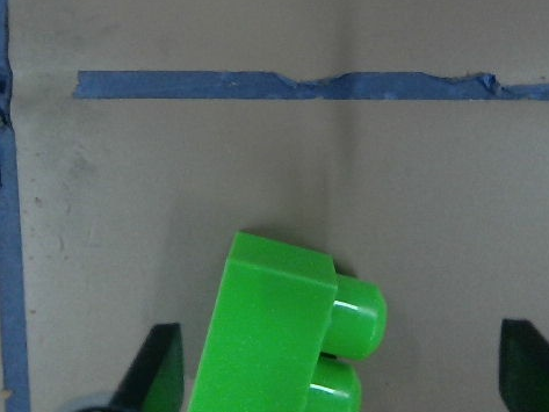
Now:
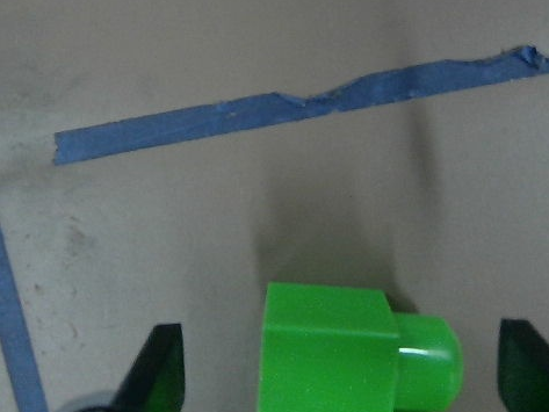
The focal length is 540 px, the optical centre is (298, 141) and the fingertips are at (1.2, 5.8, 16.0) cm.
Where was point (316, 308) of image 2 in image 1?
[273, 256]
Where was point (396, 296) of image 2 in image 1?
[341, 261]
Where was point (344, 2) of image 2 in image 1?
[344, 8]
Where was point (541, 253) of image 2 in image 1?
[469, 248]
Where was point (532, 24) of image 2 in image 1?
[496, 57]
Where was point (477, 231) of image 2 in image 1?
[419, 220]
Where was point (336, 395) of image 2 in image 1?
[276, 327]
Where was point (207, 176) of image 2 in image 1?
[201, 132]
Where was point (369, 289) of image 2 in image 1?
[319, 252]
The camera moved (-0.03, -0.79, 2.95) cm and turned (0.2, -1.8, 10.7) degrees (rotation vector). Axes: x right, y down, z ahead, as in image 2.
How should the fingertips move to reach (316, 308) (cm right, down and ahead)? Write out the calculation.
Match in image 1: (273, 256)
Lens distortion: small
With the camera's turn undone = (273, 256) rotated by (-0.2, 1.8, -10.7) degrees = (312, 259)
Parallax in y = 259 - 308 = -49 px
Pixels from centre = 259 - 141 = 118 px
Depth = (focal length * move down - pixels from centre * move ahead) / parallax = (540 * (-0.79) - 118 * 2.95) / (-49) = (-426.6 - 348.1) / (-49) = -774.7 / (-49) = 15.8 cm
Right of the camera = (x - centre x) * depth / focal length = (316 - 298) * 15.8 / 540 = 0.5 cm
Down from the camera = (y - centre y) * depth / focal length = (308 - 141) * 15.8 / 540 = 4.9 cm
Offset = (right, down, depth) - fingertips = (0.5, 4.9, 15.8) - (1.2, 5.8, 16.0) = (-0.7, -0.9, -0.2) cm
Would closing now pinch that exact spot? yes
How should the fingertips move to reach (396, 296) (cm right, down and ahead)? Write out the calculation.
Match in image 1: (341, 261)
Lens distortion: small
With the camera's turn undone = (341, 261) rotated by (-0.2, 1.8, -10.7) degrees = (380, 252)
Parallax in y = 252 - 296 = -44 px
Pixels from centre = 252 - 141 = 111 px
Depth = (focal length * move down - pixels from centre * move ahead) / parallax = (540 * (-0.79) - 111 * 2.95) / (-44) = (-426.6 - 327.45) / (-44) = -754.05 / (-44) = 17.1 cm
Right of the camera = (x - centre x) * depth / focal length = (396 - 298) * 17.1 / 540 = 3.1 cm
Down from the camera = (y - centre y) * depth / focal length = (296 - 141) * 17.1 / 540 = 4.9 cm
Offset = (right, down, depth) - fingertips = (3.1, 4.9, 17.1) - (1.2, 5.8, 16.0) = (1.9, -0.9, 1.1) cm
Would closing now pinch that exact spot? maybe
